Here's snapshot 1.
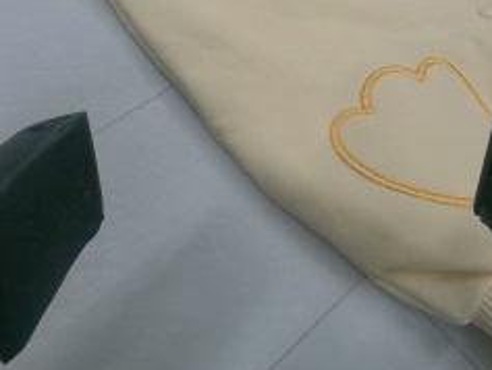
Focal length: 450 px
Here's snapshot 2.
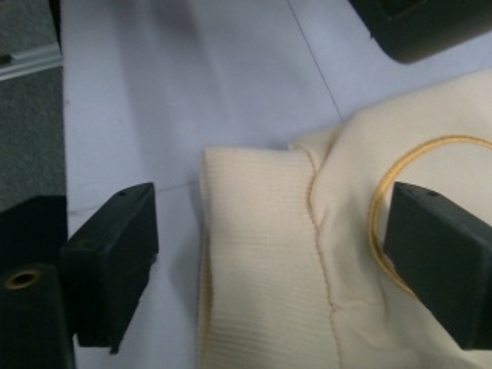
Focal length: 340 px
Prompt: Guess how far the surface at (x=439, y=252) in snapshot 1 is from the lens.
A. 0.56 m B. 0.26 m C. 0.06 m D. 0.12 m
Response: D. 0.12 m

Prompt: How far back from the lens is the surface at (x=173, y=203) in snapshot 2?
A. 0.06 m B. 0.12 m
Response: B. 0.12 m

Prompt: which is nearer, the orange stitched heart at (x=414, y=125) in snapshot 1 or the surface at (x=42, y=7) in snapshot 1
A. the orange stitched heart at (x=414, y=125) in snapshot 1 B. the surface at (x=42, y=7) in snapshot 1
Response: A. the orange stitched heart at (x=414, y=125) in snapshot 1

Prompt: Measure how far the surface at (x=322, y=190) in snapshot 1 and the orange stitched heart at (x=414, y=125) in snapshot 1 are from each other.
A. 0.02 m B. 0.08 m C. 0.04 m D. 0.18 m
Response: C. 0.04 m

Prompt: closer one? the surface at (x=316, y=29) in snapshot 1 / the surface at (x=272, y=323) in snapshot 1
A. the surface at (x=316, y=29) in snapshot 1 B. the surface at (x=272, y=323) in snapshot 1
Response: B. the surface at (x=272, y=323) in snapshot 1

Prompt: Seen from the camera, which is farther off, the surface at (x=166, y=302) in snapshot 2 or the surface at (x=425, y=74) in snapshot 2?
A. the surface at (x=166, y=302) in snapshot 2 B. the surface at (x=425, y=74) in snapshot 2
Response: B. the surface at (x=425, y=74) in snapshot 2

